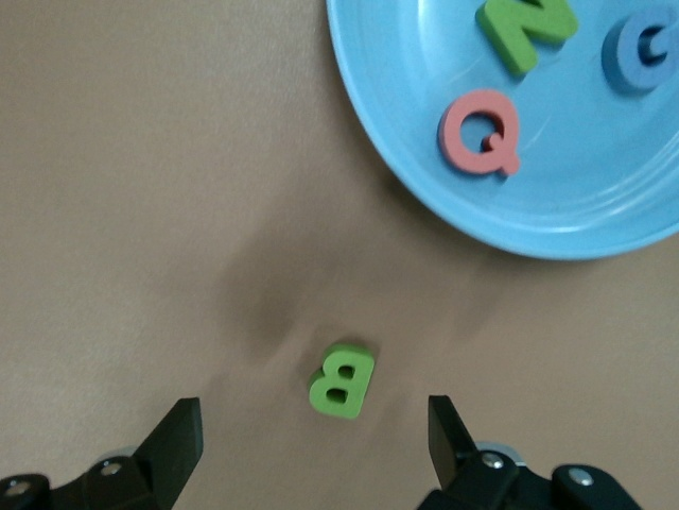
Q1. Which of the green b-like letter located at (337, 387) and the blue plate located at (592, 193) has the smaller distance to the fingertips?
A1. The green b-like letter is nearest.

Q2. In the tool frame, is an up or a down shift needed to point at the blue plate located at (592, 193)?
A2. You'd move up.

